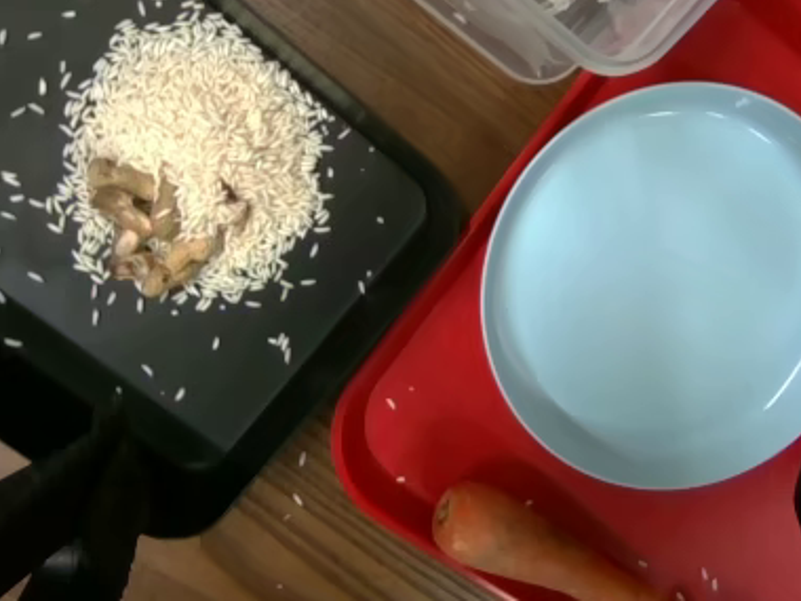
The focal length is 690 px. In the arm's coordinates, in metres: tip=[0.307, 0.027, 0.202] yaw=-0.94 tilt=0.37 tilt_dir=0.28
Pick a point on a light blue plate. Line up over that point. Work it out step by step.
Light blue plate: pixel (677, 266)
Spot straight below the gripper: (404, 248)
Gap right in the picture ≈ 0.128 m
Gap up in the picture ≈ -0.010 m
Picture right, in the arm's axes = (cos(yaw), sin(yaw)) = (cos(-0.94), sin(-0.94)) = (0.590, -0.808)
Picture up, in the arm's axes = (-sin(yaw), cos(yaw)) = (0.808, 0.590)
Move = gap right · picture right + gap up · picture up = 0.128 · (0.590, -0.808) + (-0.010) · (0.808, 0.590) = (0.067, -0.109) m
New position = tip + move = (0.307, 0.027) + (0.067, -0.109) = (0.374, -0.082) m
Distance to move = √(0.067² + (-0.109)²) = 0.128 m
Lined up before the move (within 0.02 m)? 0.128 ≥ 0.02, so no
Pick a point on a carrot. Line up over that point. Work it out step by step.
Carrot: pixel (492, 534)
Spot straight below the gripper: (404, 248)
Gap right in the picture ≈ 0.035 m
Gap up in the picture ≈ -0.121 m
Picture right, in the arm's axes = (cos(yaw), sin(yaw)) = (cos(-0.94), sin(-0.94)) = (0.590, -0.808)
Picture up, in the arm's axes = (-sin(yaw), cos(yaw)) = (0.808, 0.590)
Move = gap right · picture right + gap up · picture up = 0.035 · (0.590, -0.808) + (-0.121) · (0.808, 0.590) = (-0.077, -0.100) m
New position = tip + move = (0.307, 0.027) + (-0.077, -0.100) = (0.230, -0.073) m
Distance to move = √((-0.077)² + (-0.100)²) = 0.126 m
Lined up before the move (within 0.02 m)? 0.126 ≥ 0.02, so no
